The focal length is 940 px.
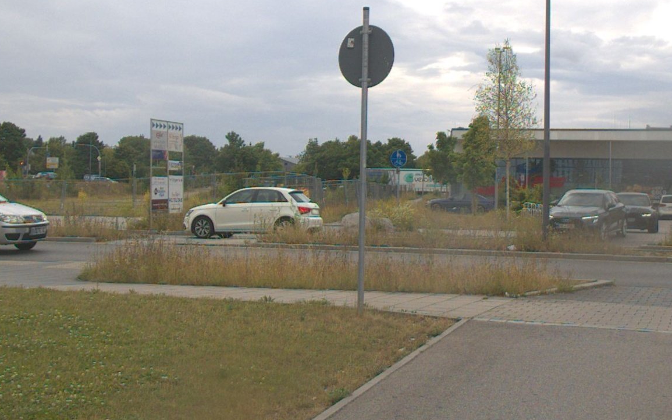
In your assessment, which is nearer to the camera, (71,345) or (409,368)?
(409,368)

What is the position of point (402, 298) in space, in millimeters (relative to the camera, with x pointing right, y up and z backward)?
(806, -1019, -11402)

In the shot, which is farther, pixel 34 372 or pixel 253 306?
pixel 253 306

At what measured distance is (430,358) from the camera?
751 cm

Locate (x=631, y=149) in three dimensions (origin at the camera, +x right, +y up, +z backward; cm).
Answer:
(2415, 475, -7616)

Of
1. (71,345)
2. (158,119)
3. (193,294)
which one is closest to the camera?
(71,345)

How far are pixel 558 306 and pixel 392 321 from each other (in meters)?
2.79

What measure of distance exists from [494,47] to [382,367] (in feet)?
98.5

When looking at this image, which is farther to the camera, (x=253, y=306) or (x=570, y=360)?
(x=253, y=306)

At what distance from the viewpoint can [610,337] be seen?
8.50 metres

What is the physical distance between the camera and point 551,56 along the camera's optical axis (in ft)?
67.6

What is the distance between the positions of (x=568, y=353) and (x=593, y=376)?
0.77 m

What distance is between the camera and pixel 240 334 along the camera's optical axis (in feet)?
27.1

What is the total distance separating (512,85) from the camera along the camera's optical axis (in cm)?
3541

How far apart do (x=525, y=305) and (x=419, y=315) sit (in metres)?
2.00

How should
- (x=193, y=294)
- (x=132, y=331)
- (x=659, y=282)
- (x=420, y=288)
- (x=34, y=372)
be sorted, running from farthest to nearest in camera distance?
(x=659, y=282) > (x=420, y=288) > (x=193, y=294) > (x=132, y=331) > (x=34, y=372)

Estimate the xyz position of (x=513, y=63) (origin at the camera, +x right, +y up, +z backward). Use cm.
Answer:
(667, 525, -3493)

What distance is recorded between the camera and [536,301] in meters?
11.7

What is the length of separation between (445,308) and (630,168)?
69.9m

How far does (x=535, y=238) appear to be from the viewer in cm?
1991

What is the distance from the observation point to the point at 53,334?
26.4 ft

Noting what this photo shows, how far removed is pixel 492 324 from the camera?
9.09 m

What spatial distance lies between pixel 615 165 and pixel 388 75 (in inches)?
2799
